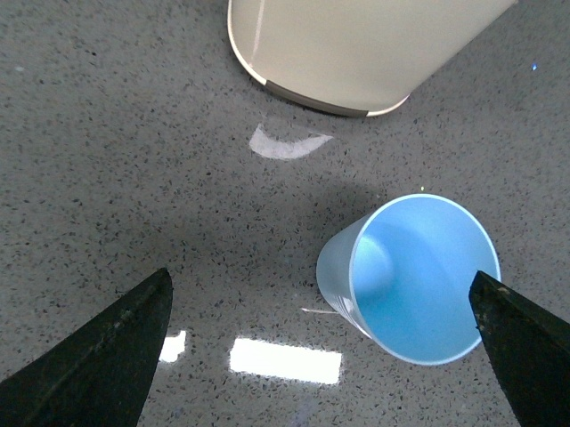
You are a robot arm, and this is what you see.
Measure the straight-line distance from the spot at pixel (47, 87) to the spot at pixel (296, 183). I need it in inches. about 6.5 inches
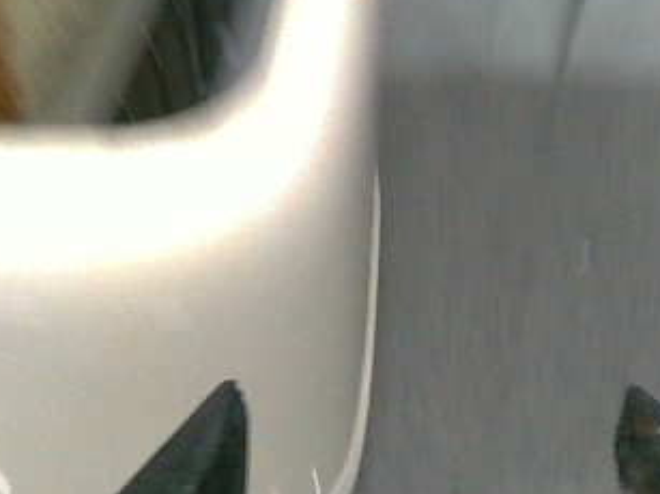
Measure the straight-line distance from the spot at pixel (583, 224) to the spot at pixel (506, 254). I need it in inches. about 2.1 inches
